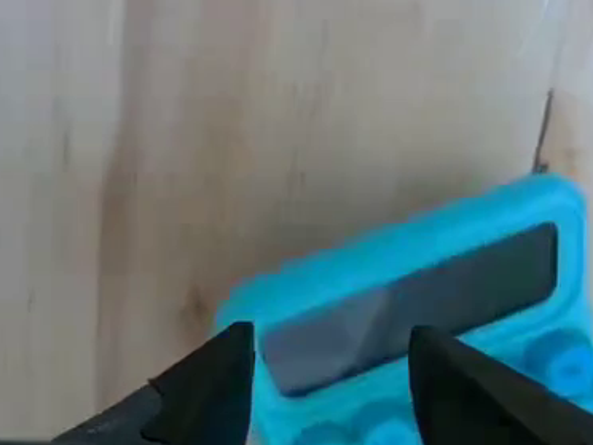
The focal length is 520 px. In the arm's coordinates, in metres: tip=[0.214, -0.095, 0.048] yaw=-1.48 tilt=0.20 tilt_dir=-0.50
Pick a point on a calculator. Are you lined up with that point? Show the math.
Calculator: at (469, 270)
Where the gripper would land: (312, 313)
Error right in the image ≈ 0.043 m
Error up in the image ≈ 0.010 m
Image right, in the arm's axes = (cos(yaw), sin(yaw)) = (cos(-1.48), sin(-1.48)) = (0.091, -0.996)
Image up, in the arm's axes = (-sin(yaw), cos(yaw)) = (0.996, 0.091)
Move = error right × image right + error up × image up = 0.043 × (0.091, -0.996) + 0.010 × (0.996, 0.091) = (0.014, -0.042) m
Target = tip + move = (0.214, -0.095) + (0.014, -0.042) = (0.228, -0.137) m
Length of the move = √(0.014² + (-0.042)²) = 0.044 m
Lined up (within 0.02 m)? 0.044 ≥ 0.02, so no
